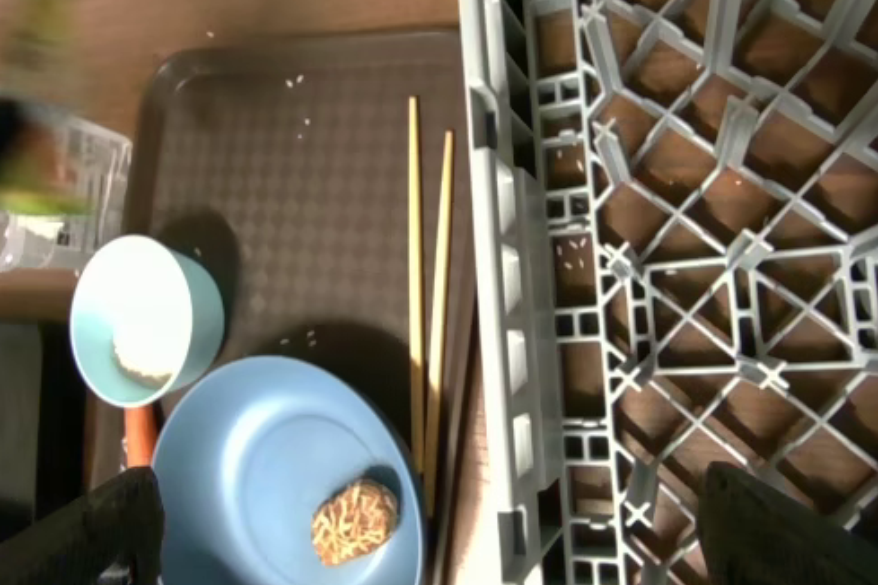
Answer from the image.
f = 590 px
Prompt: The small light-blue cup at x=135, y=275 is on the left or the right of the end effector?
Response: Left

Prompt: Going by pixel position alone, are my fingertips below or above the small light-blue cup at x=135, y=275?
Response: Below

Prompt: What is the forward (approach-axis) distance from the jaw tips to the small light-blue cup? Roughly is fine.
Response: 13 inches

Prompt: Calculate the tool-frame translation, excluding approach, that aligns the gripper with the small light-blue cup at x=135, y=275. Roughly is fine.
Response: 9 inches to the left, 4 inches down

